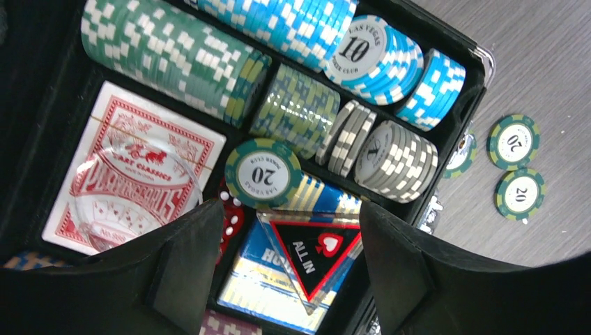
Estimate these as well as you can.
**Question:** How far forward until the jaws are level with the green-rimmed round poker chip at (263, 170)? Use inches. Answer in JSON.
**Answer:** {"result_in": 0.7}

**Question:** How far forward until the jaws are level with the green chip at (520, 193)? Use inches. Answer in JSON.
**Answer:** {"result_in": 1.8}

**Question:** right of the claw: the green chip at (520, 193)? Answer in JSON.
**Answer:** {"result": true}

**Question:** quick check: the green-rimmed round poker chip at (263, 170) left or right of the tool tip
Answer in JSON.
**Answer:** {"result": "left"}

